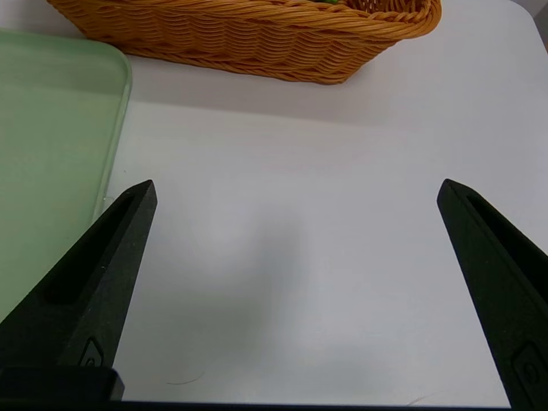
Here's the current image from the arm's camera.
From where the camera stands, is the surface at [408, 107] or the surface at [225, 169] closer? Tell me briefly.
Closer: the surface at [225, 169]
Depth reading at the surface at [136, 310]? Tell me briefly.
Approximately 217mm.
What is the distance between the camera and the surface at [464, 252]? Tell me briefly.
The surface at [464, 252] sits about 113mm away.
What depth does the camera see the surface at [28, 160] at? Tell me briefly.
Roughly 249mm from the viewpoint.
